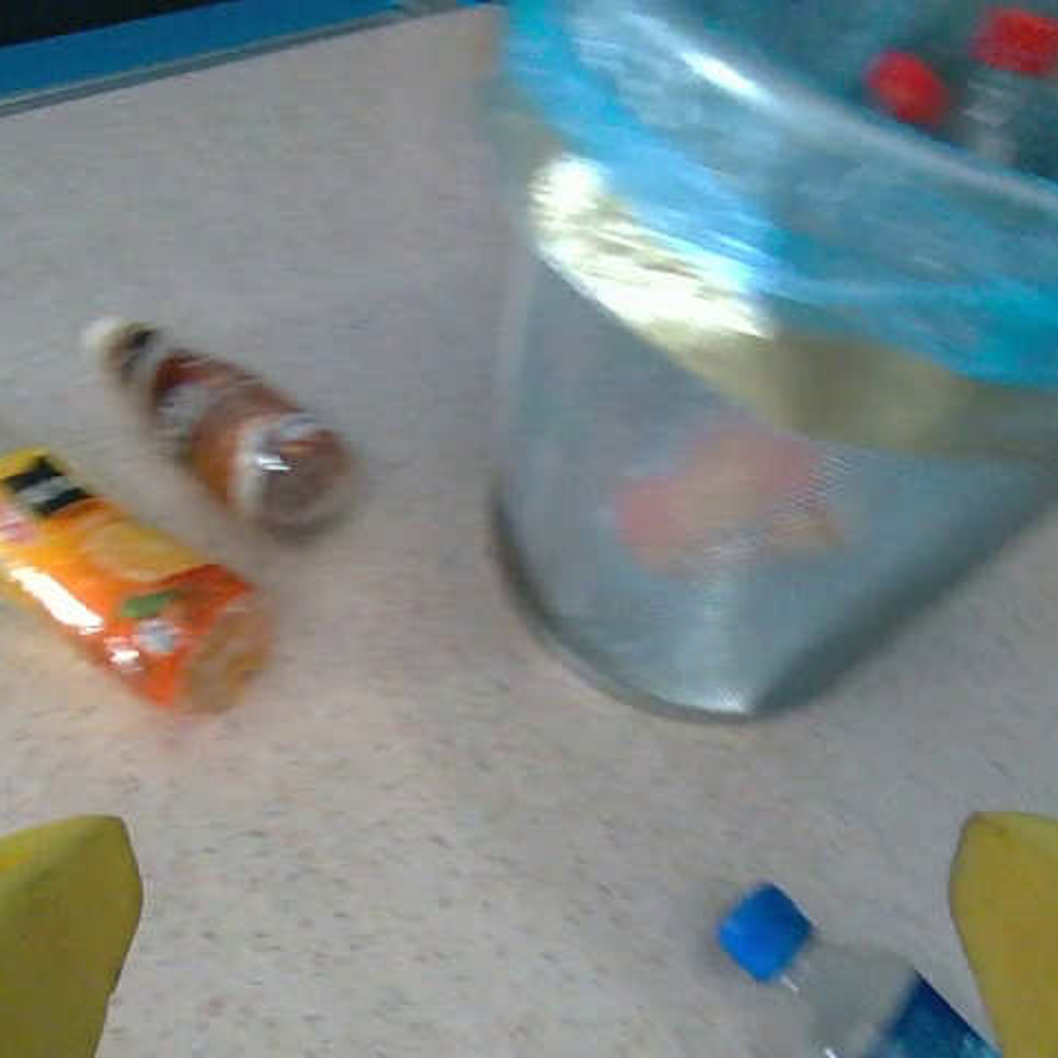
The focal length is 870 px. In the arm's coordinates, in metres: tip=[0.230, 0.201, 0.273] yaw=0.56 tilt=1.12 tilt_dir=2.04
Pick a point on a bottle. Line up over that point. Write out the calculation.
Bottle: pixel (9, 523)
Going straight down, the gripper lands: below the picture
Offset right in the picture ≈ -0.174 m
Offset up in the picture ≈ 0.178 m
Picture right, in the arm's axes = (cos(yaw), sin(yaw)) = (cos(0.56), sin(0.56)) = (0.847, 0.531)
Picture up, in the arm's axes = (-sin(yaw), cos(yaw)) = (-0.531, 0.847)
Move = offset right × picture right + offset up × picture up = -0.174 × (0.847, 0.531) + 0.178 × (-0.531, 0.847) = (-0.242, 0.058) m
Goal = tip + move = (0.230, 0.201) + (-0.242, 0.058) = (-0.012, 0.259) m
Length of the move = √((-0.242)² + 0.058²) = 0.249 m
Lined up to begin with (within 0.02 m)? 0.249 ≥ 0.02, so no
